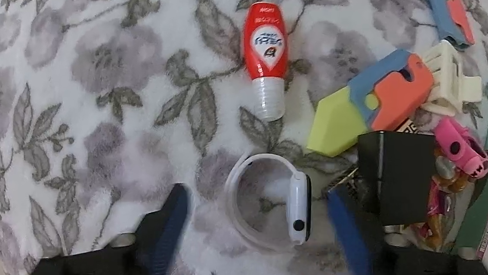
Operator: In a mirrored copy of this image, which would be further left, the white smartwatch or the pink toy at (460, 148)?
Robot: The pink toy.
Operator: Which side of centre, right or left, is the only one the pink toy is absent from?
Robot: Left.
